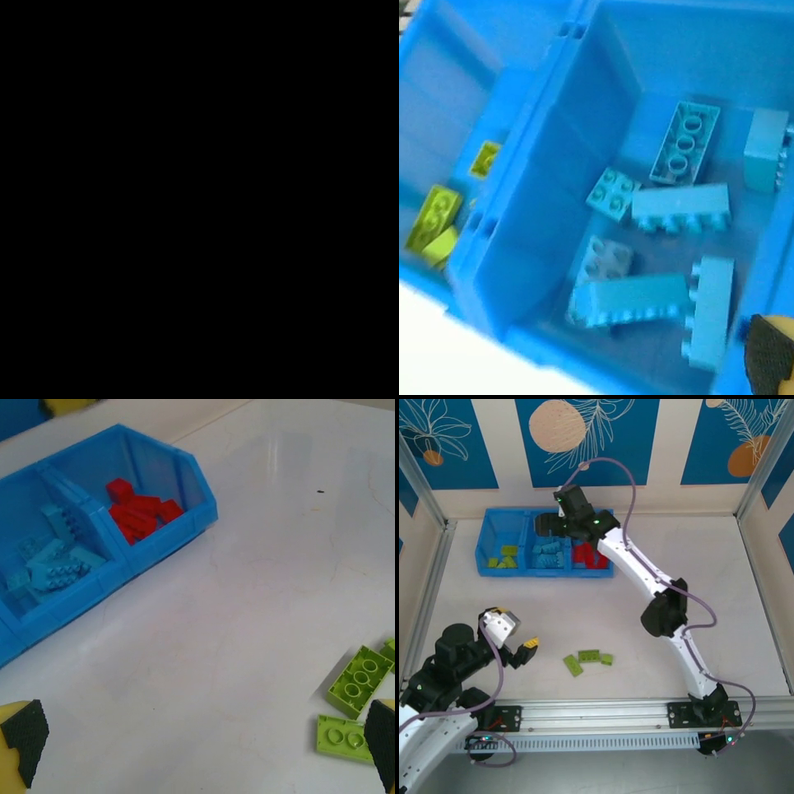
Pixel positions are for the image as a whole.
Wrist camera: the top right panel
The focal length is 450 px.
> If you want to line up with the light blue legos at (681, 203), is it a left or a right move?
right
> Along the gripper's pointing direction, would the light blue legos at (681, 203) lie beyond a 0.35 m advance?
No.
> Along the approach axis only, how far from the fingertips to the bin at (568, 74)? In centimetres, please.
20.4
